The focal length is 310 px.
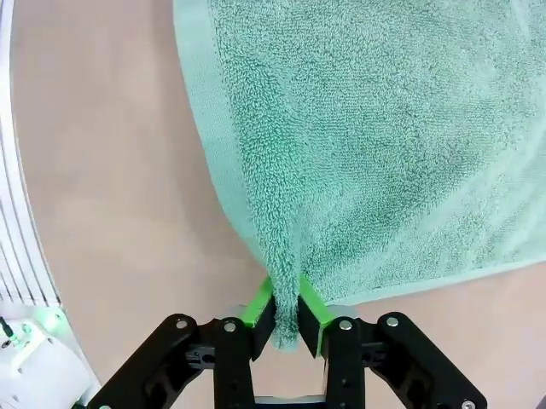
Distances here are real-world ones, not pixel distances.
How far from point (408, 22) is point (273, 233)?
0.426 feet

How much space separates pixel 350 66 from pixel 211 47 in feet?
0.222

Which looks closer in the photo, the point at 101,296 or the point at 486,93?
the point at 486,93

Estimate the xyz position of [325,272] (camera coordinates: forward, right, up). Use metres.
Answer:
(0.170, 0.028, -0.035)

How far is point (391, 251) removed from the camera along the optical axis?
17.1 cm

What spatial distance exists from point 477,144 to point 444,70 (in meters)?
0.047

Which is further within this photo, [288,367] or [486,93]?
[288,367]

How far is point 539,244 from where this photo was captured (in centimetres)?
17.6

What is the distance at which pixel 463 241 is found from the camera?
0.565 feet

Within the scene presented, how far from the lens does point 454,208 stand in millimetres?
163

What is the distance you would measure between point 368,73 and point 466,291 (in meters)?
0.170

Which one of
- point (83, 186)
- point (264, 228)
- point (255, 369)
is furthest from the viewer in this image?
point (255, 369)

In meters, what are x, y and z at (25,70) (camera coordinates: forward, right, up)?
(0.136, -0.159, 0.089)

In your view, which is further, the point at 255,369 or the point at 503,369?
the point at 503,369

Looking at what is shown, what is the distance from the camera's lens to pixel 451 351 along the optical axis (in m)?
0.216

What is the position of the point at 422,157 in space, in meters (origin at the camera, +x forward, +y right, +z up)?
(0.153, 0.080, 0.029)

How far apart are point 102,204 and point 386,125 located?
0.546 feet

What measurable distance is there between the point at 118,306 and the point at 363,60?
214mm

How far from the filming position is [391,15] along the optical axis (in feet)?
0.424

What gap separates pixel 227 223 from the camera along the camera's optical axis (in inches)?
6.78

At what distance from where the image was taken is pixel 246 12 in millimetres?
123

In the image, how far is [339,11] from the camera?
127mm

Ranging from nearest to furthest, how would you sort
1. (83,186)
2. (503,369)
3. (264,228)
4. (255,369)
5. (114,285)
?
(264,228) → (83,186) → (114,285) → (255,369) → (503,369)
